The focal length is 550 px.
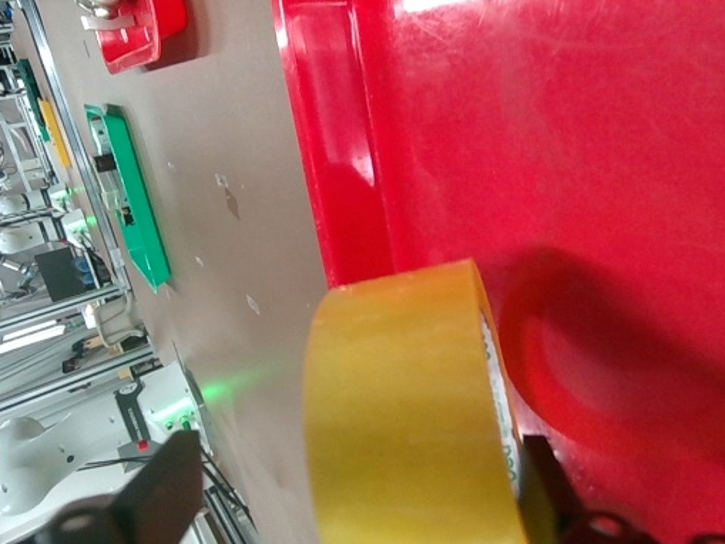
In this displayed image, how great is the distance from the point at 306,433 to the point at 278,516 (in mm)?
797

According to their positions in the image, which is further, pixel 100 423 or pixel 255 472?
pixel 100 423

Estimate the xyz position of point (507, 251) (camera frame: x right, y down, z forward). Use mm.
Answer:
(56, -8, 209)

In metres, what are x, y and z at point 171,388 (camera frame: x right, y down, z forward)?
(-0.412, 0.251, 1.238)

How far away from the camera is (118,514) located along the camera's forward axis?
12.0cm

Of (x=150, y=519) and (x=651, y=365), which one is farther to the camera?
(x=651, y=365)

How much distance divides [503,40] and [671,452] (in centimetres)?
14.4

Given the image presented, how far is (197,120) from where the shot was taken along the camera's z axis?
531mm

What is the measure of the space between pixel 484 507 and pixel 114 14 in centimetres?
64.3

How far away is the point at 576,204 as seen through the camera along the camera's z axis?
0.172 metres

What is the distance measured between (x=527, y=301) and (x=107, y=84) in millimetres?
929

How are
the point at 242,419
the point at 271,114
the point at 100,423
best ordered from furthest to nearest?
the point at 100,423, the point at 242,419, the point at 271,114

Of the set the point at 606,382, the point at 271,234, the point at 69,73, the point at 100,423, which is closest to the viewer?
the point at 606,382

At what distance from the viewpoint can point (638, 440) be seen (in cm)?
18.2

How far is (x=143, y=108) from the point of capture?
73.9 cm

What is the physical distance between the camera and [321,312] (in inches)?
6.74

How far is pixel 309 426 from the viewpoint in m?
0.144

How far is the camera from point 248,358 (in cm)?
68.0

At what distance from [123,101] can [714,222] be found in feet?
2.944

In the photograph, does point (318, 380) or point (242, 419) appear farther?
point (242, 419)

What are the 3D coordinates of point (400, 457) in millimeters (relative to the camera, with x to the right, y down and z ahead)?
(10, 45, 135)

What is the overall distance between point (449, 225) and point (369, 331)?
0.096 metres

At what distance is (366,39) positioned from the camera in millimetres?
242
